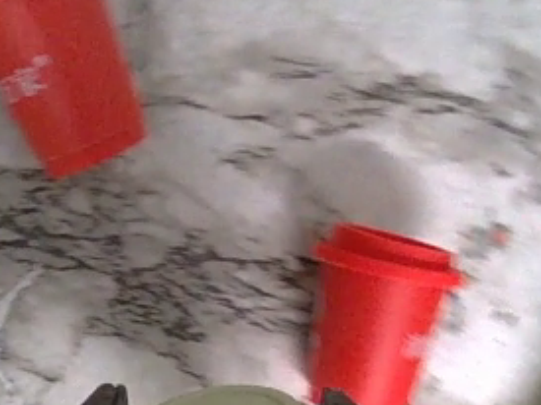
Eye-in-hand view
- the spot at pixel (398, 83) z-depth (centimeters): 21.3
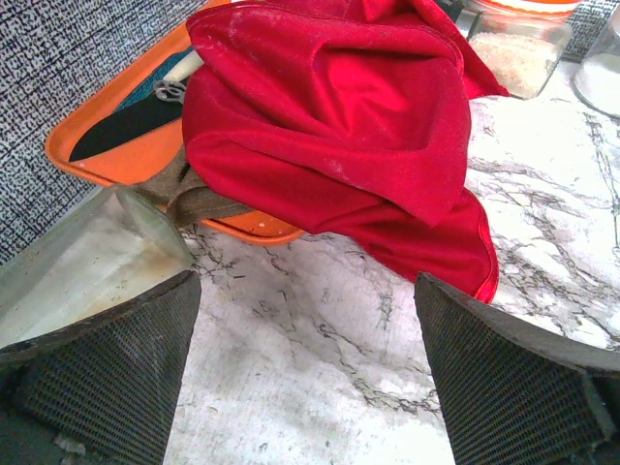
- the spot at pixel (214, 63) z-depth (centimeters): 26.9
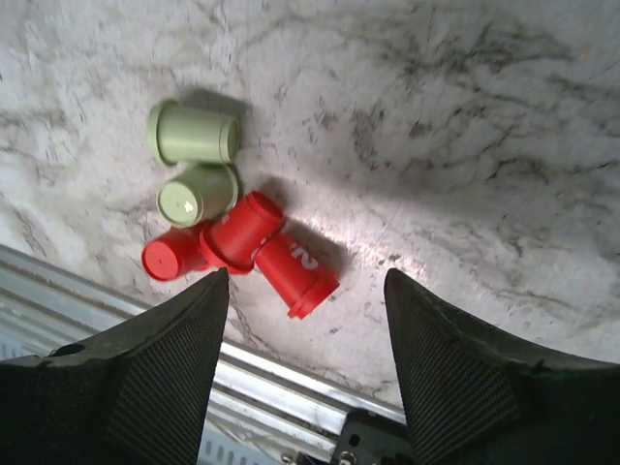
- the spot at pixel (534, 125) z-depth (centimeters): 17.3
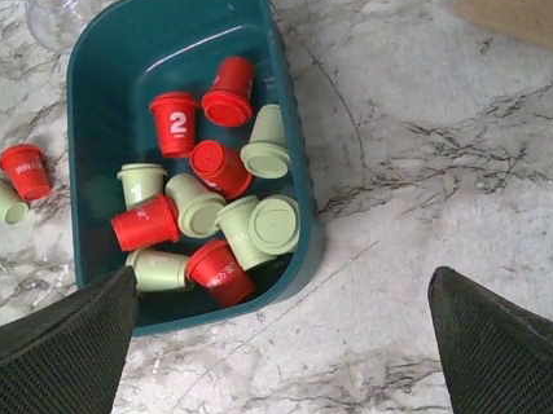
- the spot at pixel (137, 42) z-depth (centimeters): 40.9
